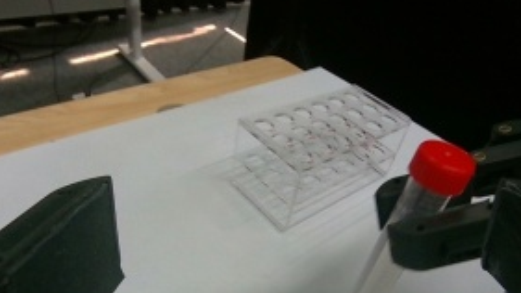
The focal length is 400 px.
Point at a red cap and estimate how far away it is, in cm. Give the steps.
Position in the image: (442, 167)
Endpoints: (416, 155), (467, 181)
Size in the image = sqrt((467 - 416)**2 + (181 - 155)**2) = 57 px
Actual size ~ 2.0 cm
Distance from the camera = focal length * actual size / size in the image = 400 * 2.0 / 57 = 14.0 cm
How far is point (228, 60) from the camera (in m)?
2.04
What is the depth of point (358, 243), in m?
0.36
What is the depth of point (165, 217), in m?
0.35
